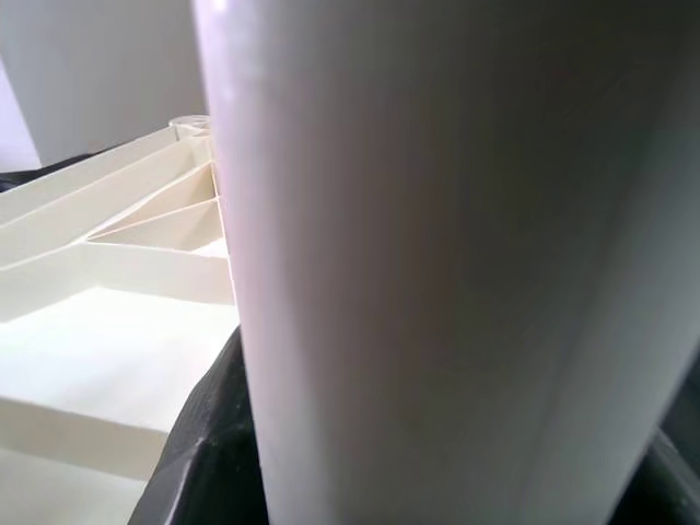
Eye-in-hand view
### Find out if the point at <50, 301> is farther than 10 cm from the camera
Yes.

### Please determine whether the leg seen at <438, 264> is closer to the camera than the point at <105, 469>.
Yes.

### How far apart, point to point, are the point at <627, 43> and the point at <522, 466>, in cm?
4.9 cm.

